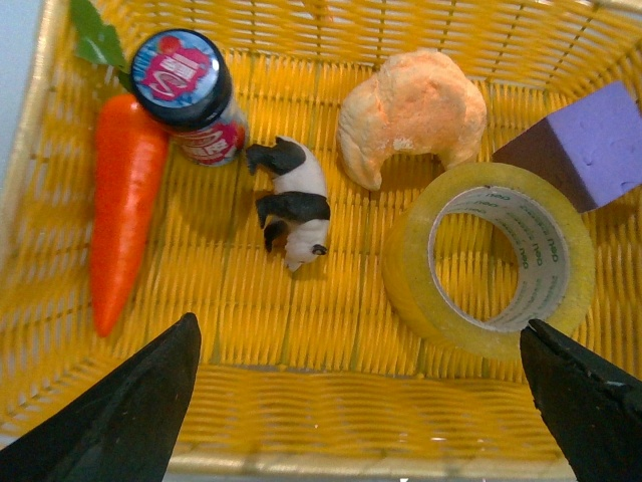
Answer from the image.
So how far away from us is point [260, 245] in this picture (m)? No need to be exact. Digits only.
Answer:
0.26
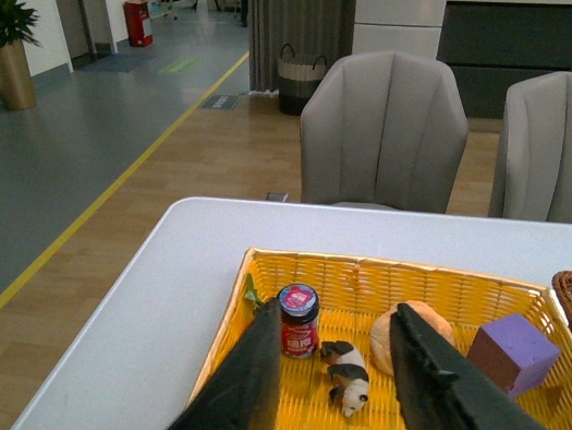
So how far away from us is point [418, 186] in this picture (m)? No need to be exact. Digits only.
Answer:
1.09
